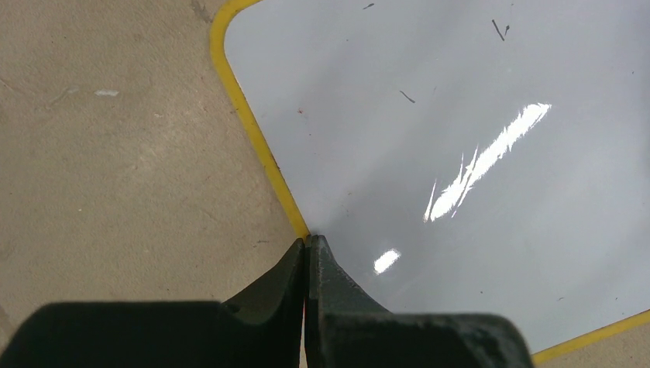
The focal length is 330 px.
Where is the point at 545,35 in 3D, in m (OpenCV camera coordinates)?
(0.091, -0.061, 0.135)

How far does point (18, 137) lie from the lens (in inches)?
5.73

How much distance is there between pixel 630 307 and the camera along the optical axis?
0.160 m

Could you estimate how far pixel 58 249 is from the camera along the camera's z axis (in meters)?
0.156

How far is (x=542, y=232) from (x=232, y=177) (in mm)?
145

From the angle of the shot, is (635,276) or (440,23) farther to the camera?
(635,276)

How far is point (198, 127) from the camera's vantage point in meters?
0.144

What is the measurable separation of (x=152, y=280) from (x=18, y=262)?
0.062 metres

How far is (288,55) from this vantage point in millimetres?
137

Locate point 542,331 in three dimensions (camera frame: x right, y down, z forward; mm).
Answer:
(109, 74, 163)

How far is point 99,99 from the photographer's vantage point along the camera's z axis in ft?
0.467

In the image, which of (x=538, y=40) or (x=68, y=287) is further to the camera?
(x=68, y=287)

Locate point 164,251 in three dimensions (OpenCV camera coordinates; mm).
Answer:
(-75, 32, 156)

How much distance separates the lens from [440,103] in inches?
5.53

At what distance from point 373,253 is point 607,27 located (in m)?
0.136

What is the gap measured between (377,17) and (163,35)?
8.8 centimetres

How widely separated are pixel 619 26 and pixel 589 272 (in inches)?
4.31

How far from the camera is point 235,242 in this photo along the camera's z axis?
155 mm

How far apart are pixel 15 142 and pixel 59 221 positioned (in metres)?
0.038

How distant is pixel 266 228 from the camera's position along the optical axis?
0.503 ft
